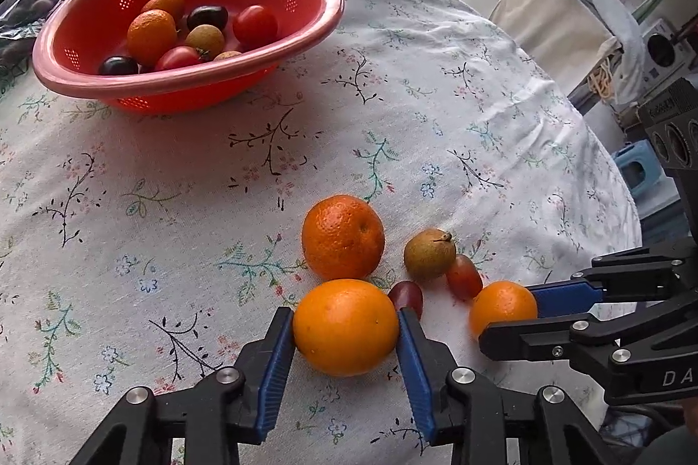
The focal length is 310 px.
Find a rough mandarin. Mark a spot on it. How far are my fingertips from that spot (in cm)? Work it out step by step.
Where the fingertips would meet: pixel (343, 318), depth ≈ 13.1 cm
Rough mandarin: pixel (343, 237), depth ≈ 12.4 cm
Forward = object depth - fingertip depth = 12.4 - 13.1 = -0.7 cm
Right of the fingertips ≈ 0.0 cm
Down from the fingertips ≈ -3.5 cm
Straight-line distance = √(forward² + right² + down²) = √((-0.7)² + 0.0² + (-3.5)²) = 3.6 cm
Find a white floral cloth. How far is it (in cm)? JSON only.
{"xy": [153, 218], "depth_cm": 13.1}
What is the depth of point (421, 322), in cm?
15.3
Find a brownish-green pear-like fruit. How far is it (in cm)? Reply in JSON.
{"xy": [428, 253], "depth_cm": 14.4}
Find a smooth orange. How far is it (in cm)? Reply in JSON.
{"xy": [346, 326], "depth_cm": 9.9}
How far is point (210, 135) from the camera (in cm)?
15.6
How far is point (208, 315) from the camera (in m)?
0.126
